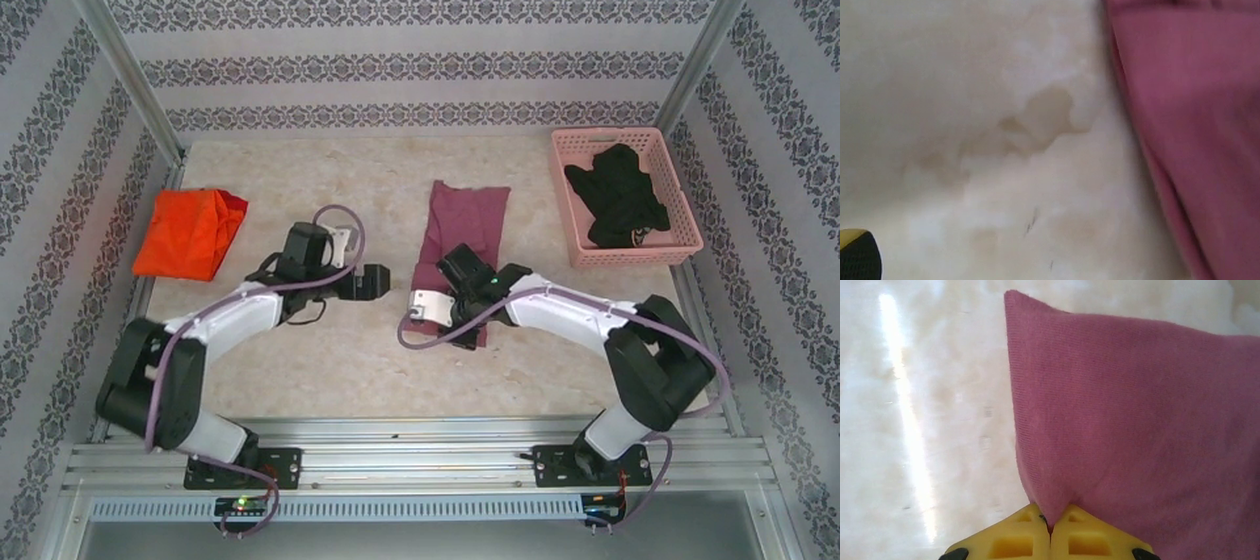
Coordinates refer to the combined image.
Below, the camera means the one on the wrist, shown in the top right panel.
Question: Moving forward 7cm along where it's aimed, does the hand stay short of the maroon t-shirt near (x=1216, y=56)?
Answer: Yes

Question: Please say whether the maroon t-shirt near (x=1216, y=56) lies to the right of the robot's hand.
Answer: Yes

